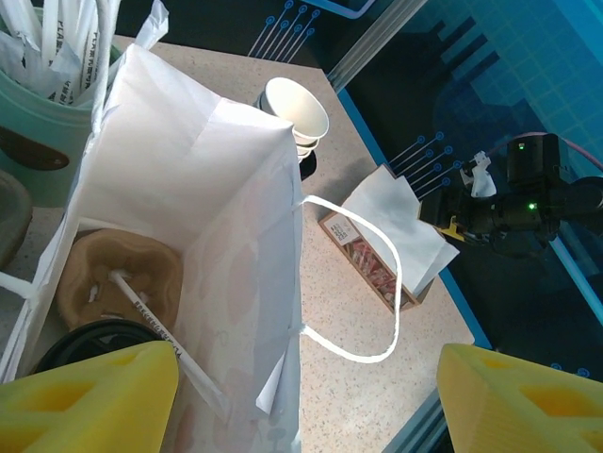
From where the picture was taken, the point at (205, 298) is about 12.4 in away.
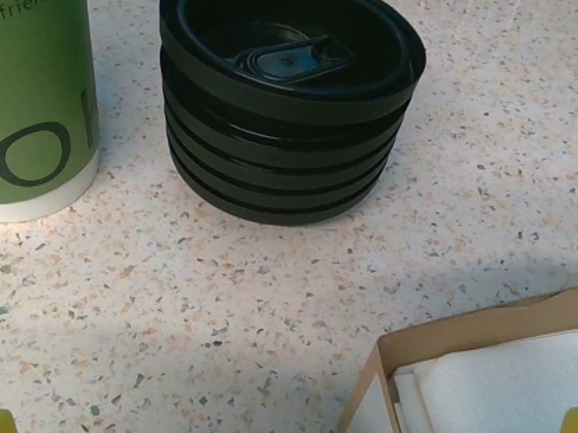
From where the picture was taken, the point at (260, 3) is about 8.4 in away.
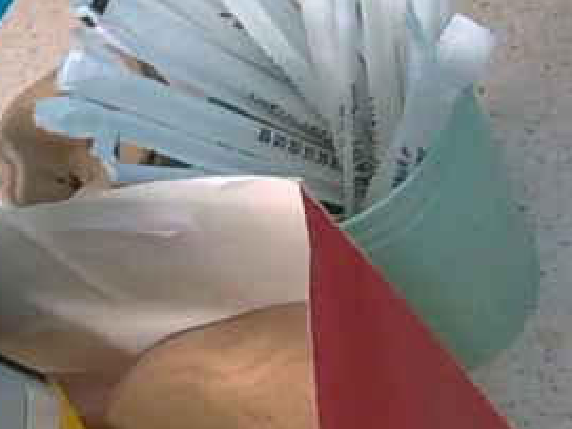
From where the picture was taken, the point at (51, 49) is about 26.2 in away.
